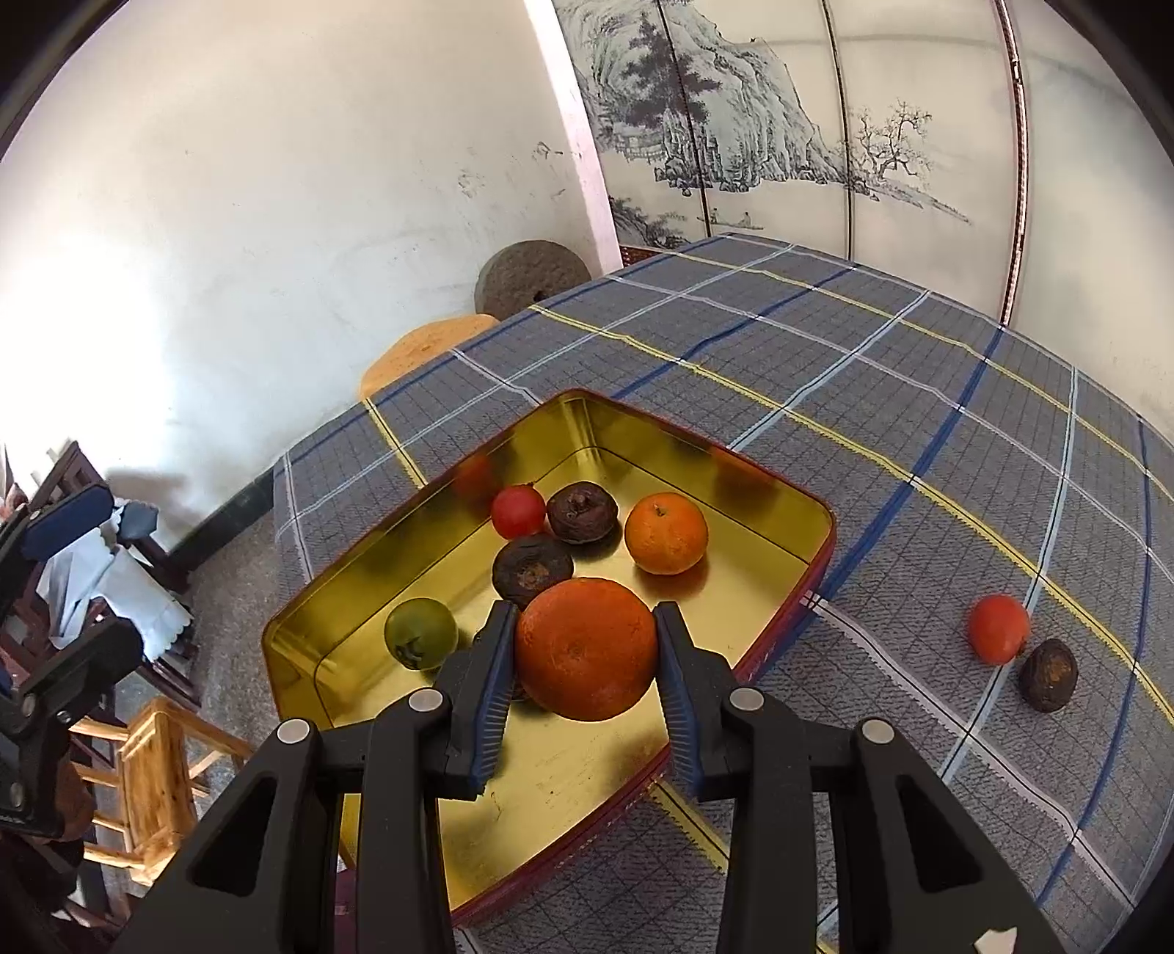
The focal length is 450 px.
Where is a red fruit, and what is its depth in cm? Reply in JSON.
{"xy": [519, 508], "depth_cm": 24.1}
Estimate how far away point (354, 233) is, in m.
1.17
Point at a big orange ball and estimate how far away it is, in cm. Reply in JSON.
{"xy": [585, 641], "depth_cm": 10.3}
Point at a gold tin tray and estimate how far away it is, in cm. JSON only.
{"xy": [564, 776], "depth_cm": 16.5}
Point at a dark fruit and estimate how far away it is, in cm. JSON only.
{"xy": [580, 514], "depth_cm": 23.7}
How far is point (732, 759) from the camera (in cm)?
6.7
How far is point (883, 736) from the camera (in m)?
0.06
